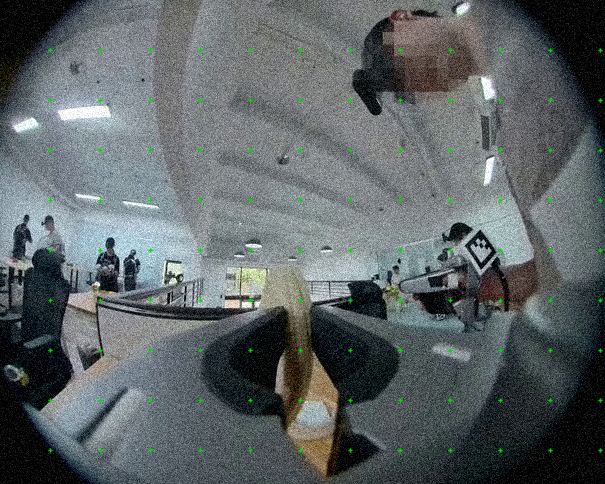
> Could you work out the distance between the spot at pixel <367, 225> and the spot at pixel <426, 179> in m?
3.33 metres
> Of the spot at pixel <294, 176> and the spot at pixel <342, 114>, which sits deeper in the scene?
the spot at pixel <294, 176>
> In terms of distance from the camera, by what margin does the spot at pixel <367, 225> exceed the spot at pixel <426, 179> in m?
3.15 metres
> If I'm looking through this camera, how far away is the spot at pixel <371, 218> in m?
5.99 metres
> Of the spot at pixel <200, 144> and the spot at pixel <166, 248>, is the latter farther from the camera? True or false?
true
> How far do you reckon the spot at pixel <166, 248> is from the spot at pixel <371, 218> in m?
8.42 metres
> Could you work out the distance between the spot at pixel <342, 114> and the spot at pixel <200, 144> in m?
2.28 metres
